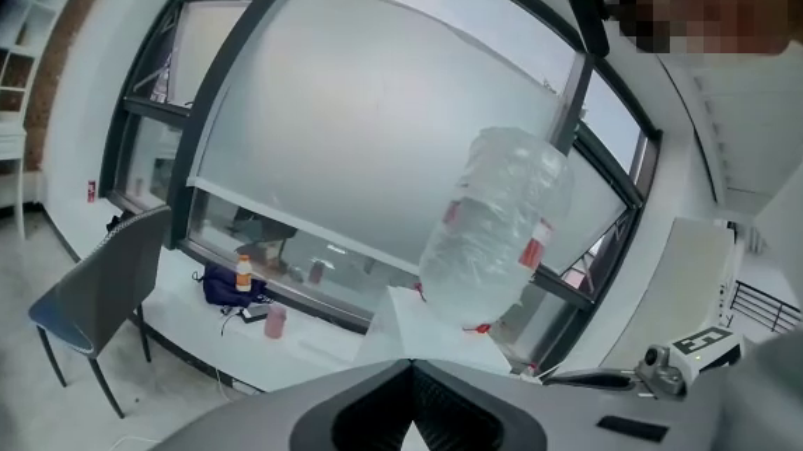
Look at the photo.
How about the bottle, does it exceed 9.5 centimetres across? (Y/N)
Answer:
Y.
